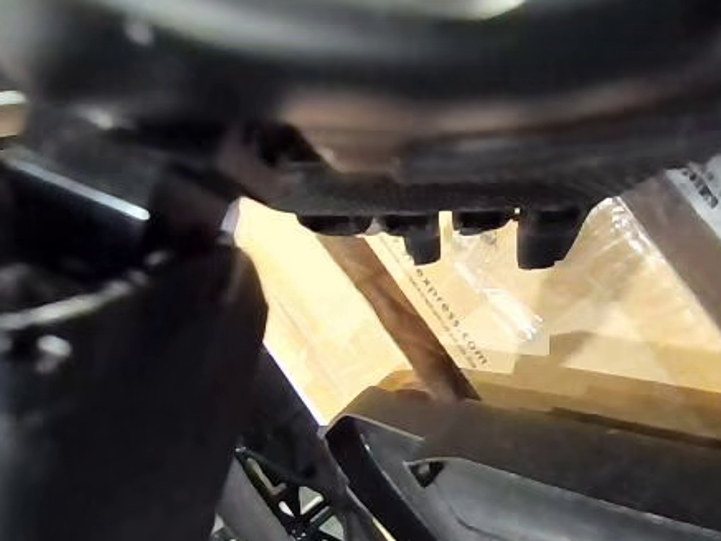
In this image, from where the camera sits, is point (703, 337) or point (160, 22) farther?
point (703, 337)

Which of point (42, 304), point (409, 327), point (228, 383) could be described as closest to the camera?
point (42, 304)

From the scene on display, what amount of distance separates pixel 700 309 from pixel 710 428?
0.04m

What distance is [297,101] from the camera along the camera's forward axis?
5.5 cm

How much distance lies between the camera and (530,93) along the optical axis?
0.05 metres

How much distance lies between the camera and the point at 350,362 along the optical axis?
300 mm

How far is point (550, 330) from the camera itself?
7.48 inches

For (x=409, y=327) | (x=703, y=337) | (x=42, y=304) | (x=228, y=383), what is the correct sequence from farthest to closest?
1. (x=409, y=327)
2. (x=703, y=337)
3. (x=228, y=383)
4. (x=42, y=304)

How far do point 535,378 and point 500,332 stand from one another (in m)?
0.03

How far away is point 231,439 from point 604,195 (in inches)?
2.57

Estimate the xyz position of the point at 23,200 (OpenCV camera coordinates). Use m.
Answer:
(-0.035, -0.007, 0.058)

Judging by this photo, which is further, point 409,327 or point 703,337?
point 409,327

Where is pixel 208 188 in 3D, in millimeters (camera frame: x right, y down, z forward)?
(-18, -10, 65)

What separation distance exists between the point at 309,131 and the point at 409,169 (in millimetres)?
13

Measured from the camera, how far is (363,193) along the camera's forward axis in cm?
7.2

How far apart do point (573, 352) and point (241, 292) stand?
0.16 m

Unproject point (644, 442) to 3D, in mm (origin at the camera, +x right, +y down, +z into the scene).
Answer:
(86, 52, 136)

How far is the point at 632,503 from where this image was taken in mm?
125

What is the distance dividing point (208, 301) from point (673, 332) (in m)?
0.15

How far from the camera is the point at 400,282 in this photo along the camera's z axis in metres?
0.25

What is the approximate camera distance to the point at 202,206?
65 mm

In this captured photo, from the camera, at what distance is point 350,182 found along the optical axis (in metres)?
0.07

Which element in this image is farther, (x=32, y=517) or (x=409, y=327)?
(x=409, y=327)
